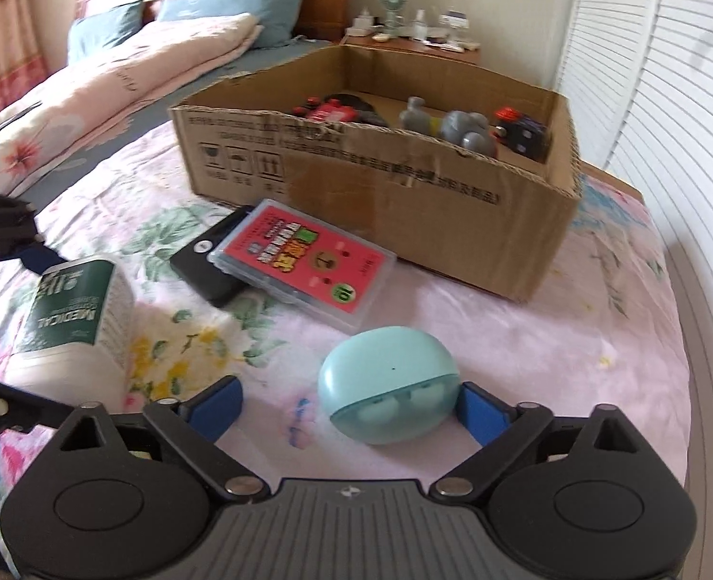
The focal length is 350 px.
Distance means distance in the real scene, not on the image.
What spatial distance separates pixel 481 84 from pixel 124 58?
0.901 metres

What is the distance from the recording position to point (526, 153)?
280mm

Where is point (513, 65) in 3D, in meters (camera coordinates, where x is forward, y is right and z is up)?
(1.113, 0.625, 0.897)

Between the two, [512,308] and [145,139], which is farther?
[145,139]

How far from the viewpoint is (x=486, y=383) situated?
0.514ft

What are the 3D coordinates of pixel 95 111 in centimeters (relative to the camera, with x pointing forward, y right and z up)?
(52.9, -54.5, 38.1)

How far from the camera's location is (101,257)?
152mm

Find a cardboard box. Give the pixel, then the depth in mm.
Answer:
(410,188), 165 mm

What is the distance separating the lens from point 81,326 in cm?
12.1

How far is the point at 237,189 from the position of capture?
22.1cm

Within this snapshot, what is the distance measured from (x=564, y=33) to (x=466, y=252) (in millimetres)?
1406

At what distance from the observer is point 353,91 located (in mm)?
373

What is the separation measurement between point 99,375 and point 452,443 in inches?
5.99

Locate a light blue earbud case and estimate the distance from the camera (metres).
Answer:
[386,379], 0.130 metres

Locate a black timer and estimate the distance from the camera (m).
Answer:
(205, 269), 0.188 m

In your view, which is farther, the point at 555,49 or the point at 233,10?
the point at 555,49

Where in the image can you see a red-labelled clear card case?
(305, 264)

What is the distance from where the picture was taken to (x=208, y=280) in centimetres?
18.3

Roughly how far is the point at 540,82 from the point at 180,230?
1473mm

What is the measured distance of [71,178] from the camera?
44.8 cm

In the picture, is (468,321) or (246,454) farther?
(468,321)
